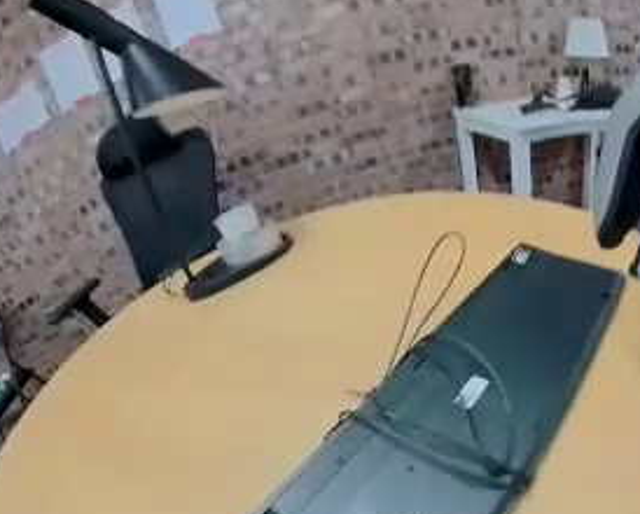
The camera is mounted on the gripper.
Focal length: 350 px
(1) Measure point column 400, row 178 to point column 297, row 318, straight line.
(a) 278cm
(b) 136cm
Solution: b
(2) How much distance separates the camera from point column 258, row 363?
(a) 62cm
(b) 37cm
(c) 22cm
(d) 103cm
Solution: b
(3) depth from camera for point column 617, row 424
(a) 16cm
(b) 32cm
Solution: a
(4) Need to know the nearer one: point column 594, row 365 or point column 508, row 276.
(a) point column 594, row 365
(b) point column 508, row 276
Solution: a
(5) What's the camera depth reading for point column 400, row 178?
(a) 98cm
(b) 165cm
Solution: b
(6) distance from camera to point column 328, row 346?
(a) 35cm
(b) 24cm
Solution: a
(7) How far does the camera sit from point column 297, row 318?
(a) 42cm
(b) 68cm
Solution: a
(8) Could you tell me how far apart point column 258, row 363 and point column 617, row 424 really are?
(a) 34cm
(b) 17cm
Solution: a
